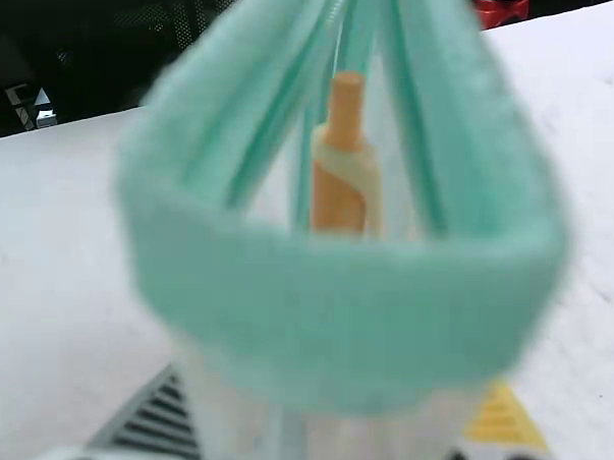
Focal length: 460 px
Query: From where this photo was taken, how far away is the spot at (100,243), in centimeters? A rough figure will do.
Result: about 32 cm
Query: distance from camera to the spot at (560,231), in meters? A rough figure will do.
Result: about 0.25 m
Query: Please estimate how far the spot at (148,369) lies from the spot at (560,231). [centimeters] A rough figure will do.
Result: about 23 cm
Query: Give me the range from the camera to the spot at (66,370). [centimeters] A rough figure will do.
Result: about 25 cm
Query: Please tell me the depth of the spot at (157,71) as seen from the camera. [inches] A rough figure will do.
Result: about 23 in
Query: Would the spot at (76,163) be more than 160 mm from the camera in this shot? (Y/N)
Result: Y
